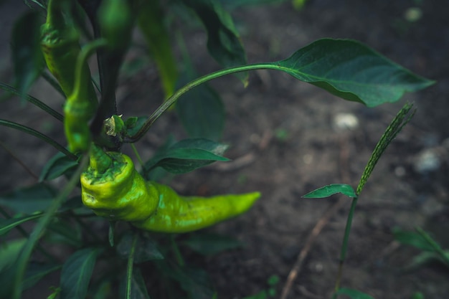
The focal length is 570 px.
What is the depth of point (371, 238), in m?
0.440
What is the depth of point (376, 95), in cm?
34.7
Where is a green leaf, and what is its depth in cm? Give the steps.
Position in the image: (351, 72)
Endpoints: (271, 63), (433, 83)
Size in pixels = √((433 − 271)² + (83 − 63)²) = 163 px
Real size ≈ 9.9 cm
Distance from the camera = focal length × real size ÷ size in pixels = 570 × 9.9 ÷ 163 = 34.6 cm
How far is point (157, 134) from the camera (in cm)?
55.6
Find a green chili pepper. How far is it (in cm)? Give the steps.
Position in the image: (151, 198)
Endpoints: (81, 181), (242, 213)
Size in pixels = √((242 − 81)² + (213 − 181)²) = 164 px
Real size ≈ 9.3 cm
Distance from the camera = focal length × real size ÷ size in pixels = 570 × 9.3 ÷ 164 = 32.3 cm
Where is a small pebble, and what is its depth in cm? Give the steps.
Position in the image: (427, 161)
Endpoints: (414, 169), (437, 154)
Size in pixels = √((437 − 414)² + (169 − 154)²) = 27 px
Real size ≈ 2.3 cm
Distance from the camera = focal length × real size ÷ size in pixels = 570 × 2.3 ÷ 27 = 48.6 cm
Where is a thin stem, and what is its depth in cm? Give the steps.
Position in the image: (191, 86)
Endpoints: (125, 140), (272, 63)
Size in pixels = √((272 − 125)² + (140 − 63)²) = 166 px
Real size ≈ 9.4 cm
Distance from the camera = focal length × real size ÷ size in pixels = 570 × 9.4 ÷ 166 = 32.3 cm
